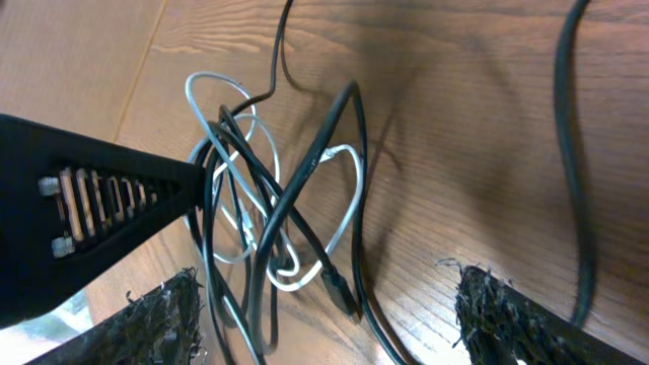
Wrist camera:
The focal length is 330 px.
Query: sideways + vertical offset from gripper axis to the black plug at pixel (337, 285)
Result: 0.3 inches to the right and 2.1 inches down.
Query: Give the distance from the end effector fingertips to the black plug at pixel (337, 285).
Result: Around 3.3 inches.
